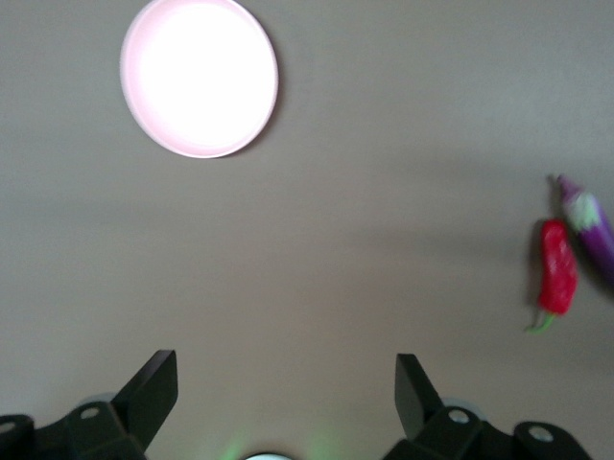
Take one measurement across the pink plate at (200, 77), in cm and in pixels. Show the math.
True span ≈ 20.2 cm
Edge pixels: (121, 79), (278, 79)
Apparent span = 278 − 121 = 157 px
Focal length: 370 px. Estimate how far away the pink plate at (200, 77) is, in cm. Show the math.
Depth = focal length × true span / apparent span = 370 × 20.2 / 157 = 47.6 cm
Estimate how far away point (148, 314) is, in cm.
60.0
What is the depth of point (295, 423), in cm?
64.2
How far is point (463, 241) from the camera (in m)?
0.525
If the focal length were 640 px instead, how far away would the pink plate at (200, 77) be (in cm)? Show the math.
Depth = focal length × true span / apparent span = 640 × 20.2 / 157 = 82.3 cm
